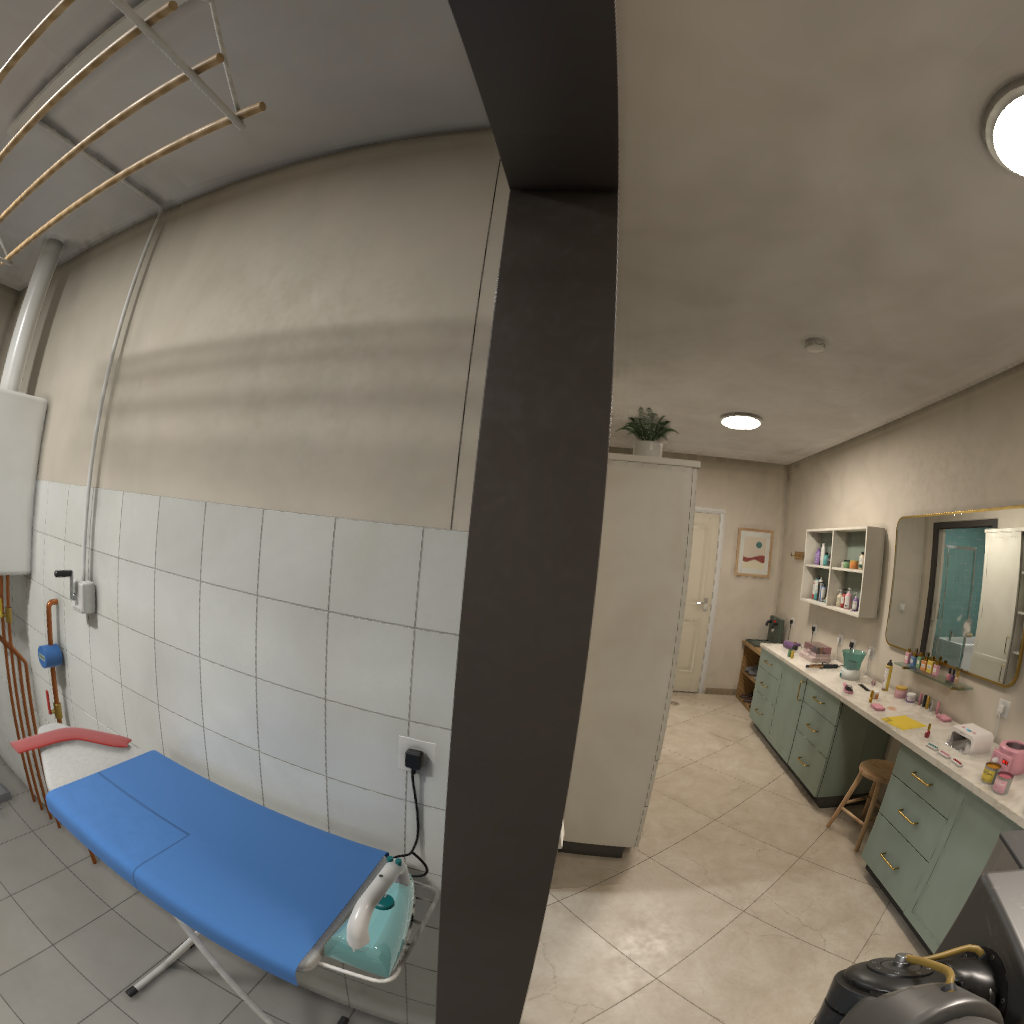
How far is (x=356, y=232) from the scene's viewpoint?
997 mm

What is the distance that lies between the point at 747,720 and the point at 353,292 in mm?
4658

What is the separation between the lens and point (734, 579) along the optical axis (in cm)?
480.3

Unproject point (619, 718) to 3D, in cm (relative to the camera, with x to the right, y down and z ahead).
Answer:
(48.6, 93.3, 200.1)

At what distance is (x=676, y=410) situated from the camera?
11.182ft

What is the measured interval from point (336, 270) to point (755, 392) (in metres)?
2.613

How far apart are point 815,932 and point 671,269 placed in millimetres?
2804

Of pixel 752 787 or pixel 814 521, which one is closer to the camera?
pixel 752 787

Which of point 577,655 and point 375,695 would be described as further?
point 375,695

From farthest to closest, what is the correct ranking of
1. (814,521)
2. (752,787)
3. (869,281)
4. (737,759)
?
(814,521) → (737,759) → (752,787) → (869,281)

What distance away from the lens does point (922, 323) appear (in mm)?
1384

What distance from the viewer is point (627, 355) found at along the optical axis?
97.83 inches

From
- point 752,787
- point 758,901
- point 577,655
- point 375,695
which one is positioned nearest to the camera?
point 577,655

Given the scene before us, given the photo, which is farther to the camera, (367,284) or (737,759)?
(737,759)

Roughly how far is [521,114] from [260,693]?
3.936ft

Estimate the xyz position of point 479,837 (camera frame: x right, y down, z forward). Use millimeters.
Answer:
(-41, 415, 515)

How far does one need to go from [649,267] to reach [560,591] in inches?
59.65

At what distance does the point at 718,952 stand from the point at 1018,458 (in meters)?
2.578

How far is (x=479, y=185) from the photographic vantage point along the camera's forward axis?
3.107 ft

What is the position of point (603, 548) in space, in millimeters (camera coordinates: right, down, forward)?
(398, 159, 2060)

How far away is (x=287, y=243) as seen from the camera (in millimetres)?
1036

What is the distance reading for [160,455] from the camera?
107.2 centimetres

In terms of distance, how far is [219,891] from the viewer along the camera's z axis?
1.871 ft
